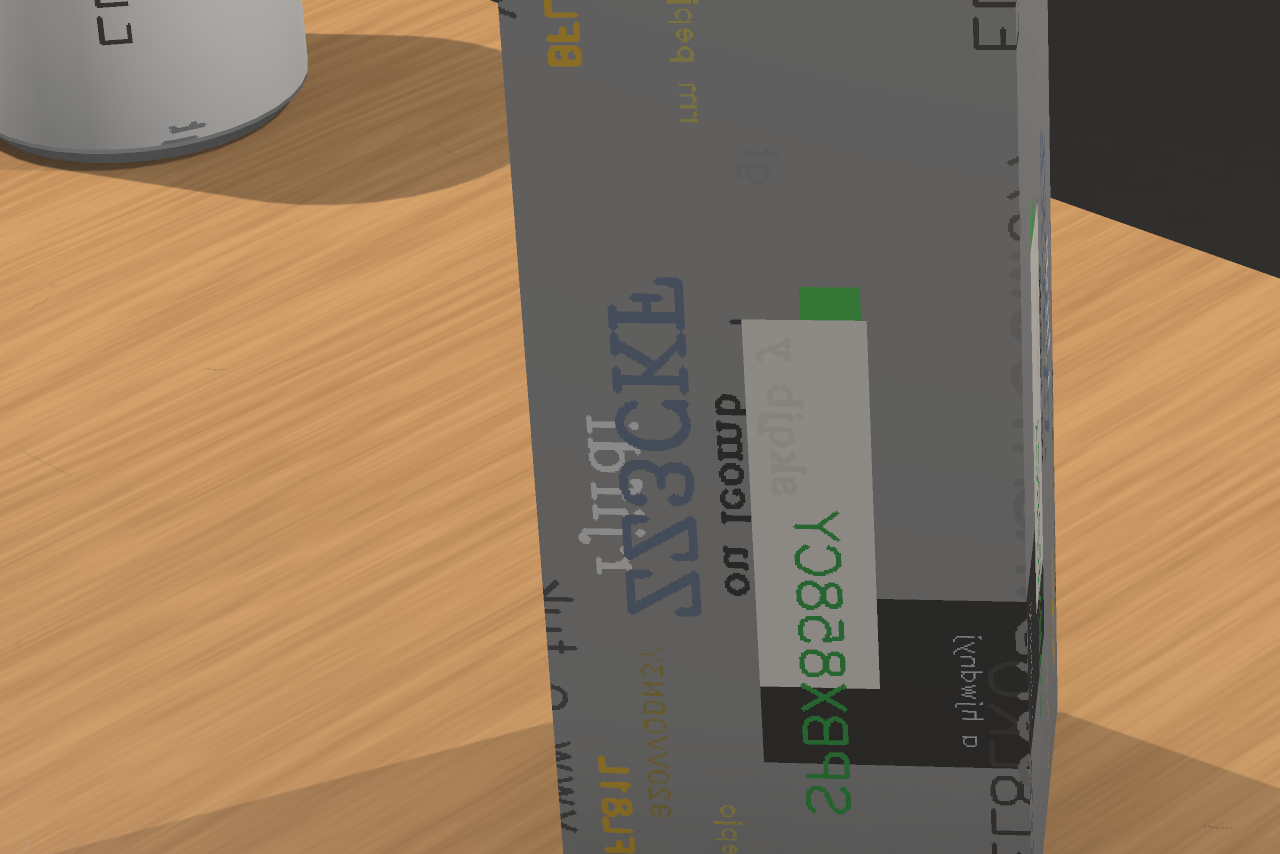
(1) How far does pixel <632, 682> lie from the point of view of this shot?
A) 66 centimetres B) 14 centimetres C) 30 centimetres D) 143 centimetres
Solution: A
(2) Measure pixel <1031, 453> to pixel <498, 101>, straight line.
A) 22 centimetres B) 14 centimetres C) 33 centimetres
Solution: C
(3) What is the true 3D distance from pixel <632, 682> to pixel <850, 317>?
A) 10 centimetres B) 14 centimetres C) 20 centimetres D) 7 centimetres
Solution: D
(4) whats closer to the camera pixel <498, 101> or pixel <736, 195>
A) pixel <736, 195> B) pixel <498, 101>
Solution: A
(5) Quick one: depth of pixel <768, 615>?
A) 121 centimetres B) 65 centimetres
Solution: B
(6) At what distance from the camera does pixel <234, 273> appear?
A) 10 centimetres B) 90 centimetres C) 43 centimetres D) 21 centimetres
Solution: B
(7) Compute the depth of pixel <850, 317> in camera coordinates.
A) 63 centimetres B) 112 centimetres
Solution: A
